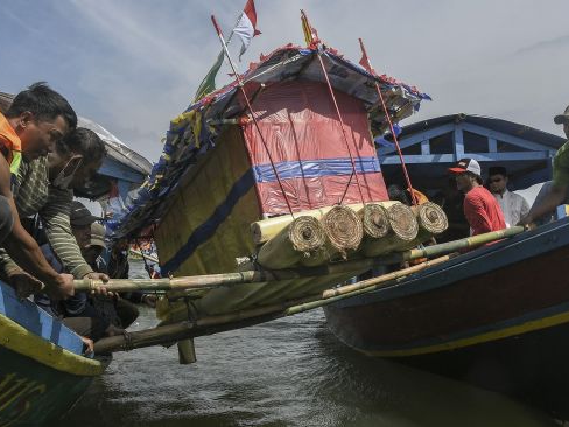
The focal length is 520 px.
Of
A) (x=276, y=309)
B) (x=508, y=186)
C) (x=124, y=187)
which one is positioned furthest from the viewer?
(x=124, y=187)

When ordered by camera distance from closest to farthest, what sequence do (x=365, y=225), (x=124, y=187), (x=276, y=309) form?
(x=365, y=225) < (x=276, y=309) < (x=124, y=187)

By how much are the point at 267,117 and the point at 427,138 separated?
2.98 meters

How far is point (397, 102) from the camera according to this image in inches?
207

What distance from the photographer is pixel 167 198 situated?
5.79 m

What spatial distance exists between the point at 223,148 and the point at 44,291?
9.17 ft

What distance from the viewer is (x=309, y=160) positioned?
494 cm

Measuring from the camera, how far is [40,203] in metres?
3.03

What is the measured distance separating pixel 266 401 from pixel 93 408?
143 centimetres

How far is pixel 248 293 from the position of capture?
340 centimetres

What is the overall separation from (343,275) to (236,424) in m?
1.52

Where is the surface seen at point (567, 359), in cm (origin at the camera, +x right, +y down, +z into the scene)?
(205, 106, 370)

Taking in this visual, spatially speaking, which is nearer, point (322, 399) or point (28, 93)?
point (28, 93)

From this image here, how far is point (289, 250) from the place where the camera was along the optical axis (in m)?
2.72

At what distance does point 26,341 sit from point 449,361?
355 centimetres

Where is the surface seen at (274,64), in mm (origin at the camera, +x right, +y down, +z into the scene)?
(-83, -1262, 4437)

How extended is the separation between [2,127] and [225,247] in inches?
120

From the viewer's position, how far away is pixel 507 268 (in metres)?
3.85

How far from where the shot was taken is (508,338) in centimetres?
403

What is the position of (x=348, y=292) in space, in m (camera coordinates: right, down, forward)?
(0.44, 0.54, 3.58)

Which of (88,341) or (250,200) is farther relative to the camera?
(250,200)

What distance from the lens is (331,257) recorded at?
2942mm
